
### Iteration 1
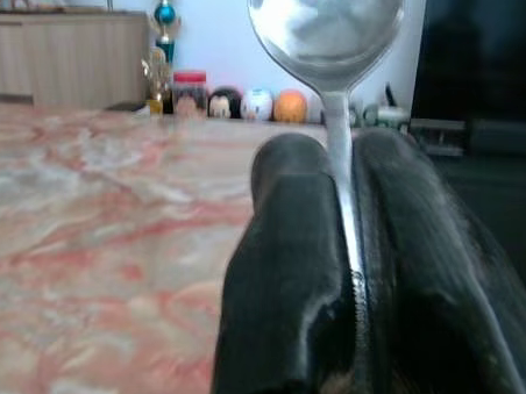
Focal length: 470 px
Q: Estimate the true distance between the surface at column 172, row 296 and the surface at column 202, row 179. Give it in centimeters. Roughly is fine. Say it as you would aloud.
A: twenty-four centimetres

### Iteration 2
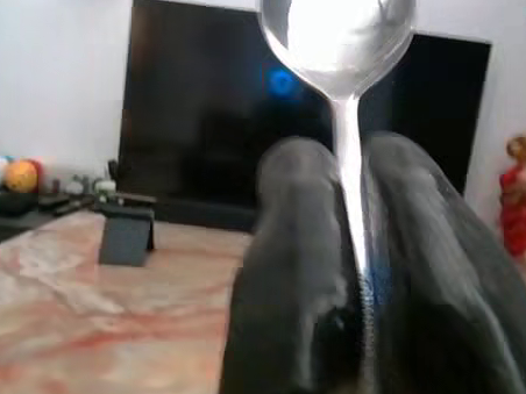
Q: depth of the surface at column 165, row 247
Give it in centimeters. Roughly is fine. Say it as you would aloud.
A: seventy-nine centimetres
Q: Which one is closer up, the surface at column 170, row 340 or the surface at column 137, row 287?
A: the surface at column 170, row 340
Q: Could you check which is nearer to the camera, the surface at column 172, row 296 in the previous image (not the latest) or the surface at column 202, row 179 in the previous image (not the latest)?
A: the surface at column 172, row 296 in the previous image (not the latest)
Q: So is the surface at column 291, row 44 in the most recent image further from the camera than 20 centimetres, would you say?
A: no

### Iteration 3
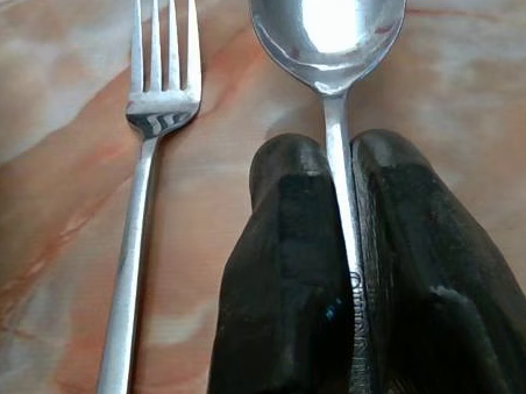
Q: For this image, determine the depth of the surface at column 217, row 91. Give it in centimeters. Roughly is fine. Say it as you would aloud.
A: sixteen centimetres
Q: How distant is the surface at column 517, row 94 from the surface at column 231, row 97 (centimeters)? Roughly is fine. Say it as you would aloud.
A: nine centimetres
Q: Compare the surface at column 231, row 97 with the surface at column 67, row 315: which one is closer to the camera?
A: the surface at column 67, row 315

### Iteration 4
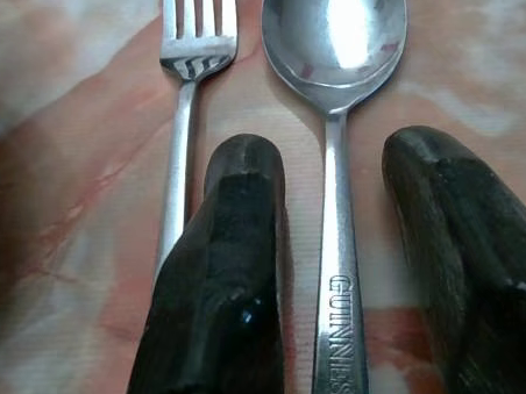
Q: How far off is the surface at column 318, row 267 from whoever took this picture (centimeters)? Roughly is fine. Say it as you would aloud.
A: ten centimetres
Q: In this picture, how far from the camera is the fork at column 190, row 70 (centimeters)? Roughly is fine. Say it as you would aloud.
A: fourteen centimetres
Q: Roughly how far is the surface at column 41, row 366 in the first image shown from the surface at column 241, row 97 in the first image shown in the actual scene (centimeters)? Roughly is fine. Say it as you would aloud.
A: one hundred thirty-two centimetres
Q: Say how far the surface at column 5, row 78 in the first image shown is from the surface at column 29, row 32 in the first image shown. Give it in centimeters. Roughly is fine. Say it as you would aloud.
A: twelve centimetres
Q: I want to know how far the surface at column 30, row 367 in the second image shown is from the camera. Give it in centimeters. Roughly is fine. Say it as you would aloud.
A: forty-two centimetres
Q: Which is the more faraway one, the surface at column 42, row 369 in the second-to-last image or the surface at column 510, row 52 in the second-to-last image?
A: the surface at column 510, row 52 in the second-to-last image
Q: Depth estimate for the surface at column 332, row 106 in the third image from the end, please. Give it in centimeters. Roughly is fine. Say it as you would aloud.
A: eleven centimetres
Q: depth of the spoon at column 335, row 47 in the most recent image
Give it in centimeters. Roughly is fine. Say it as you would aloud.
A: thirteen centimetres
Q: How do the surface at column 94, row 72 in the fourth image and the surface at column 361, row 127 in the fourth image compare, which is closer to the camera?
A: the surface at column 361, row 127 in the fourth image
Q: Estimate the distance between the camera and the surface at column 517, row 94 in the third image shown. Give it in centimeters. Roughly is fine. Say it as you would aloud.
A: fourteen centimetres
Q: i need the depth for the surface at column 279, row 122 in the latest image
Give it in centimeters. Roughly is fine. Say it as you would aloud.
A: thirteen centimetres
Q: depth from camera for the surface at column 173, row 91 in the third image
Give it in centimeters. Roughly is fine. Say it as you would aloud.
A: sixteen centimetres
